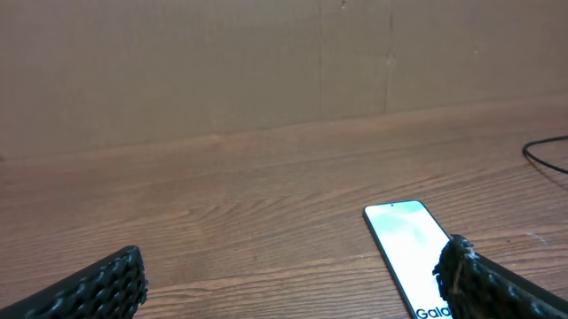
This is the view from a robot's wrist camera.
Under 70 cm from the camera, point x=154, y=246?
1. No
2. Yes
2
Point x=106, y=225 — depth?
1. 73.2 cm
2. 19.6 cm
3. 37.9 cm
3
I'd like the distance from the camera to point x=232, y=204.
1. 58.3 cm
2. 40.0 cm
2
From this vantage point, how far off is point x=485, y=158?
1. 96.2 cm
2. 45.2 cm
2
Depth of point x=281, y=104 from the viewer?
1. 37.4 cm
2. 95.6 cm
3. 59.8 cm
3
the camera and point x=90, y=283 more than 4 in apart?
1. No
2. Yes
1
